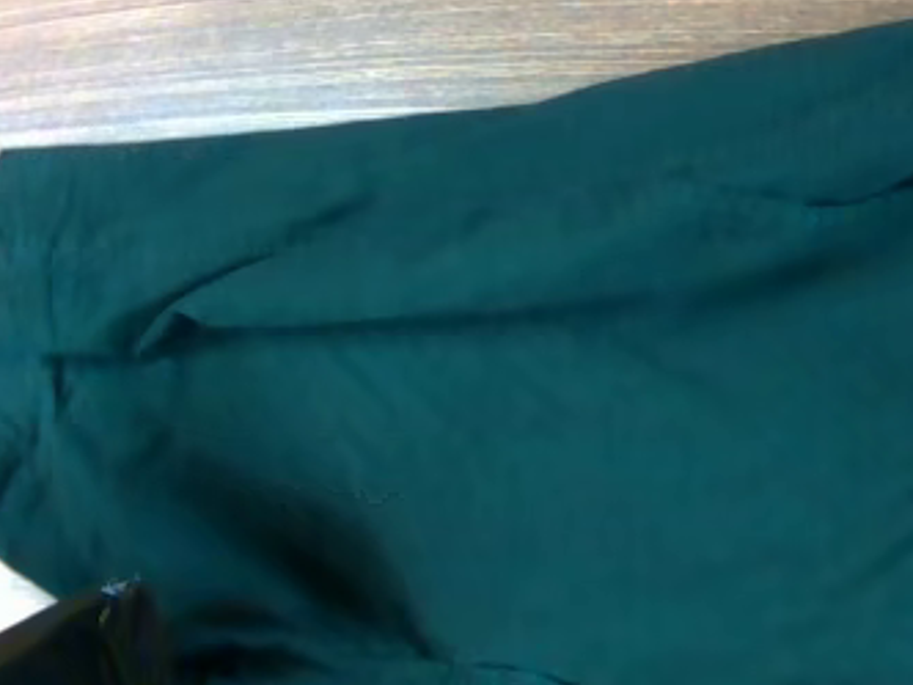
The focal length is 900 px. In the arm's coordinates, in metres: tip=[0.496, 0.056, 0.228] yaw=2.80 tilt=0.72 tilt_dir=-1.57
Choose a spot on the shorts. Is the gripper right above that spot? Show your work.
Shorts: at (581, 383)
Spot straight below the gripper: (757, 554)
Error right in the image ~ -0.065 m
Error up in the image ~ 0.063 m
Image right, in the arm's axes = (cos(yaw), sin(yaw)) = (cos(2.80), sin(2.80)) = (-0.942, 0.335)
Image up, in the arm's axes = (-sin(yaw), cos(yaw)) = (-0.335, -0.942)
Move = error right * image right + error up * image up = -0.065 * (-0.942, 0.335) + 0.063 * (-0.335, -0.942) = (0.040, -0.081) m
Goal = tip + move = (0.496, 0.056) + (0.040, -0.081) = (0.536, -0.025) m
Length of the move = sqrt(0.040**2 + (-0.081)**2) = 0.090 m
Lined up (within 0.02 m)? 0.090 >= 0.02, so no
